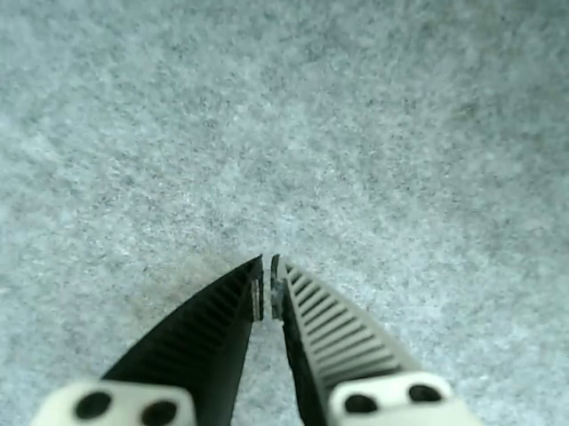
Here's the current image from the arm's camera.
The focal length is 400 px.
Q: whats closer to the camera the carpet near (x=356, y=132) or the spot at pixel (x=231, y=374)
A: the spot at pixel (x=231, y=374)
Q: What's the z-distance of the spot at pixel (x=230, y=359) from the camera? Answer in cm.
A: 10 cm
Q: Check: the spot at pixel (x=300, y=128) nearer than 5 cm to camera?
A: no
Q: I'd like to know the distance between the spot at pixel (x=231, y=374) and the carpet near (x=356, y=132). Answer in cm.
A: 8 cm
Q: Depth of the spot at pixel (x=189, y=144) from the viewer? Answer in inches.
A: 5 in
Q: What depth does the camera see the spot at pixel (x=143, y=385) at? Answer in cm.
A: 8 cm
